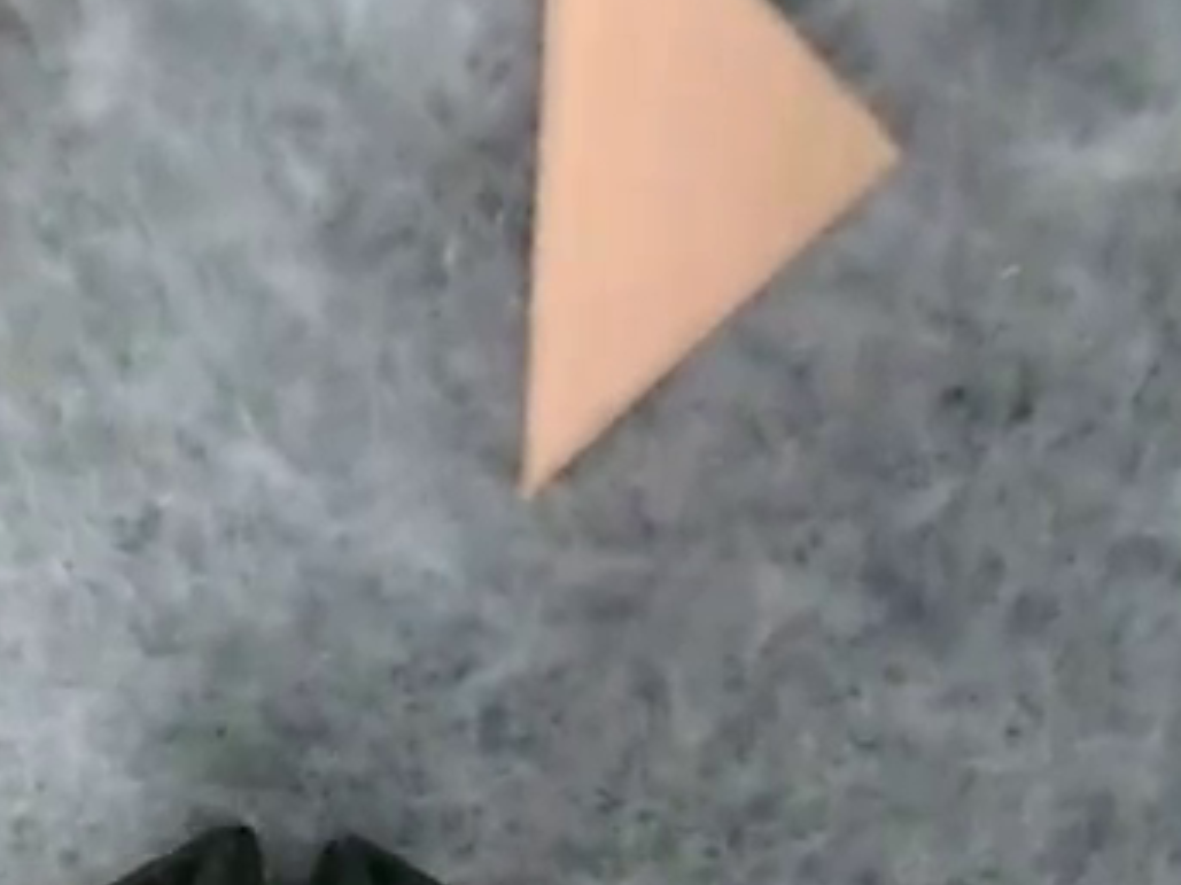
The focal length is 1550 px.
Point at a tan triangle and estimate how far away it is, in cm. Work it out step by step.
Position in the image: (669, 136)
Edge pixels: (539, 148), (890, 165)
Size in pixels = √((890 − 539)² + (165 − 148)²) = 351 px
Real size ≈ 2.4 cm
Depth = focal length × real size / size in pixels = 1550 × 2.4 / 351 = 10.6 cm
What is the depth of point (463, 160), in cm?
11.7
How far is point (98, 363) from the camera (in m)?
0.116
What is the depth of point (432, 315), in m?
0.118
